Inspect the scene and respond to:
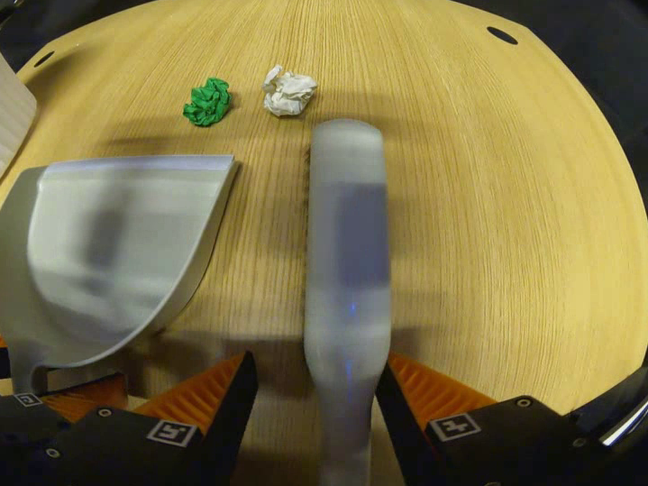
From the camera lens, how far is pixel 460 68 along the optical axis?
231 millimetres

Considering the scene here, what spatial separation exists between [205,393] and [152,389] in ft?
0.273

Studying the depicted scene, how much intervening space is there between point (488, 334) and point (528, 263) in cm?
6.7

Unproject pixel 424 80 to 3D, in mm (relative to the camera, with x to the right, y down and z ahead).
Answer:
(99, -171, 219)

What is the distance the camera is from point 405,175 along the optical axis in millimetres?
190

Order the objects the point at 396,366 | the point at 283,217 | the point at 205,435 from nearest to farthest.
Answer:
the point at 205,435 < the point at 396,366 < the point at 283,217

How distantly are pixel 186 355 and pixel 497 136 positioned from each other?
30.7 centimetres

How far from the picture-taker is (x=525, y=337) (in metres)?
0.164

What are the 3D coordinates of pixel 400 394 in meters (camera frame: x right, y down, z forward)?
(0.034, 0.073, 0.105)

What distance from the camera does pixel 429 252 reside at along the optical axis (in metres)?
0.176

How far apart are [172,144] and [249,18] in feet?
0.793

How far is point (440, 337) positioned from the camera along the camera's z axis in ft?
0.533

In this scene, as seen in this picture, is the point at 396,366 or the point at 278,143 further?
the point at 278,143

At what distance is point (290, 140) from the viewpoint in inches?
7.57

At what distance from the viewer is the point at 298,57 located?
0.222 metres

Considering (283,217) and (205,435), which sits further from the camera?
(283,217)

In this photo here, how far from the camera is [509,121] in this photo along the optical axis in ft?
0.697

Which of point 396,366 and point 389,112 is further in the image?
point 389,112

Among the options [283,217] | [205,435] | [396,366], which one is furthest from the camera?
[283,217]

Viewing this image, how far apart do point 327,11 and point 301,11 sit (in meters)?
0.034

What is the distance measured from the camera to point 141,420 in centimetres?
6.5

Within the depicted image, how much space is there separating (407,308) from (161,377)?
0.164m

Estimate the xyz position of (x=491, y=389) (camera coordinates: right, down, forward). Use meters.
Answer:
(0.119, 0.117, 0.153)
